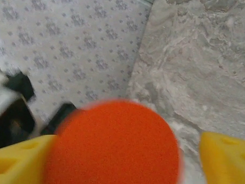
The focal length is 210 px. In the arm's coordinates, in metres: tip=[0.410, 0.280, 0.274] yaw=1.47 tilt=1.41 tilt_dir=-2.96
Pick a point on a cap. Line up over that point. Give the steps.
Cap: pixel (116, 145)
Going straight down, the gripper lands at: (129, 143)
Offset right in the picture ≈ 0.006 m (as if seen from straight overhead; perspective puts the point's pixel left of the landing spot)
Offset up in the picture ≈ -0.005 m
Picture right, in the arm's axes = (cos(yaw), sin(yaw)) = (cos(1.47), sin(1.47)) = (0.101, 0.995)
Picture up, in the arm's axes = (-sin(yaw), cos(yaw)) = (-0.995, 0.101)
Move = offset right × picture right + offset up × picture up = 0.006 × (0.101, 0.995) + (-0.005) × (-0.995, 0.101) = (0.006, 0.005) m
Target = tip + move = (0.410, 0.280) + (0.006, 0.005) = (0.416, 0.285) m
Distance to move = √(0.006² + 0.005²) = 0.008 m
Lined up already (within 0.02 m)? 0.008 < 0.02, so yes
